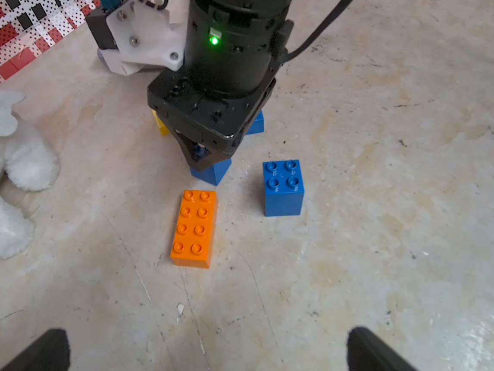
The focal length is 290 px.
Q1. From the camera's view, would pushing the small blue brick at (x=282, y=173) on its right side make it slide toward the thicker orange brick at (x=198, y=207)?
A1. yes

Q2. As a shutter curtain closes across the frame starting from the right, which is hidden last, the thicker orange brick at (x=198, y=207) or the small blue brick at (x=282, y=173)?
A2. the thicker orange brick

